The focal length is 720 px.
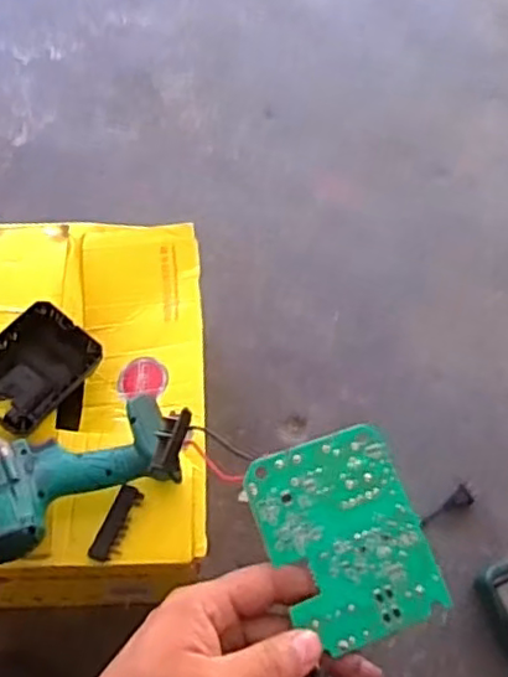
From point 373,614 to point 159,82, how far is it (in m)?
1.101

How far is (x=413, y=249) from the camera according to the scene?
3.702 ft

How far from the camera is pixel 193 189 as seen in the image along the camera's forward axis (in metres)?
1.178

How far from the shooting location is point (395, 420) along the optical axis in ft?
3.302

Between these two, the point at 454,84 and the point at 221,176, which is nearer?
the point at 221,176

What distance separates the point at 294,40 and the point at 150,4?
0.976 ft

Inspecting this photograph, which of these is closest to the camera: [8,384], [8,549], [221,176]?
[8,549]

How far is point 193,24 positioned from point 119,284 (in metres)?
0.750

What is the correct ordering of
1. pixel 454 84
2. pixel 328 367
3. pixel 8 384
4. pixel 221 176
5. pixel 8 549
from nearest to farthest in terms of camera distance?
pixel 8 549 < pixel 8 384 < pixel 328 367 < pixel 221 176 < pixel 454 84

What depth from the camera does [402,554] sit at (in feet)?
1.262

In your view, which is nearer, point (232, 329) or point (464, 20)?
point (232, 329)

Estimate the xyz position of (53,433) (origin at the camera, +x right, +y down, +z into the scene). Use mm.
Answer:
(-205, 96, 749)

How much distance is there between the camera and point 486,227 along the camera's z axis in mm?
1157

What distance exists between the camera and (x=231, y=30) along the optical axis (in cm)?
136.0

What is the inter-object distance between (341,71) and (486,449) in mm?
735

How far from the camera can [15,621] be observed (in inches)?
33.58

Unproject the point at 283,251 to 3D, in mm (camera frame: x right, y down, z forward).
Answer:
(45, -137, 1117)

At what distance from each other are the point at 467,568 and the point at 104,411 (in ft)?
1.580

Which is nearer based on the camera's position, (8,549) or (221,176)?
(8,549)

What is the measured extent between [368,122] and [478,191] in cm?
22.8

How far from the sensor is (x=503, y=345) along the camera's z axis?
3.437 ft

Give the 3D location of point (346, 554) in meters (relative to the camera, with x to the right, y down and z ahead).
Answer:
(0.048, 0.111, 0.380)

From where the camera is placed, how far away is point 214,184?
1.177 metres
